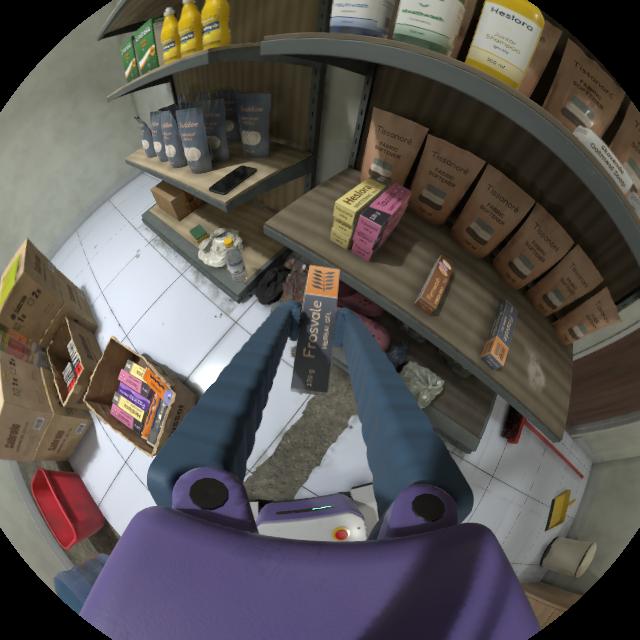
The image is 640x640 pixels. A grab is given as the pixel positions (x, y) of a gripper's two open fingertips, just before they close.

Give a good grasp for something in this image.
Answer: [[422, 276], [445, 292]]

